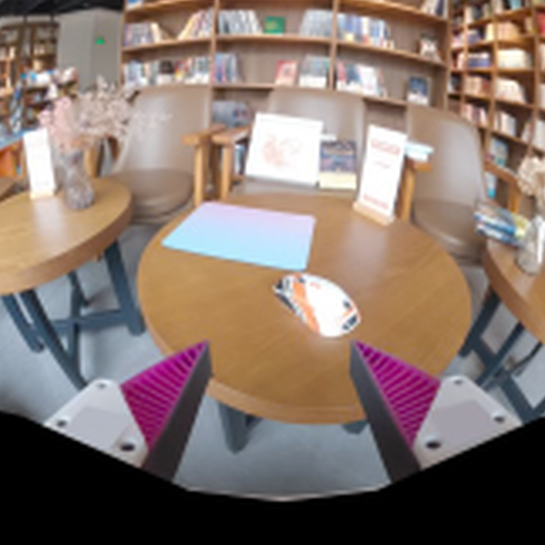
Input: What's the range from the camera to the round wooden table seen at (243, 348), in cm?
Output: about 35.0 centimeters
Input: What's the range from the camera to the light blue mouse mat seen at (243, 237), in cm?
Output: about 55.7 centimeters
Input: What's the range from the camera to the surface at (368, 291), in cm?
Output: about 45.0 centimeters
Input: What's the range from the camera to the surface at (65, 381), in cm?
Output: about 77.2 centimeters
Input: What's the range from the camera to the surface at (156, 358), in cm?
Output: about 91.2 centimeters
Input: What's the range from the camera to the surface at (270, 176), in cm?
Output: about 112.0 centimeters
